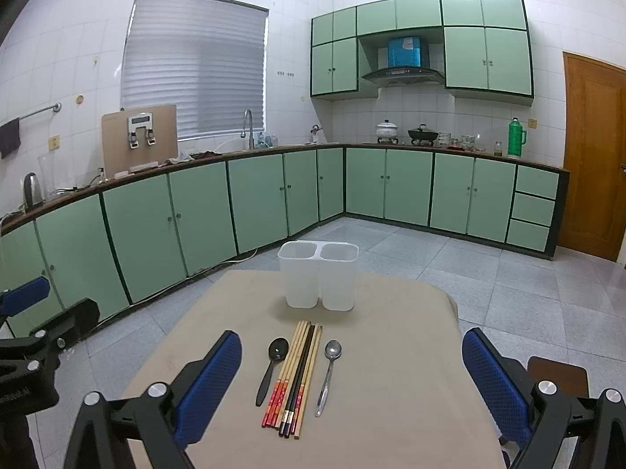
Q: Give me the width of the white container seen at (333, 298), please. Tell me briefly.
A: The white container seen at (333, 298) is roughly 0.068 metres across.
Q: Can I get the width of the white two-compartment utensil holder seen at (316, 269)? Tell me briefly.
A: The breadth of the white two-compartment utensil holder seen at (316, 269) is about 0.138 metres.
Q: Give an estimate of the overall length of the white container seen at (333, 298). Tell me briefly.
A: In real life, the white container seen at (333, 298) is about 0.133 metres long.
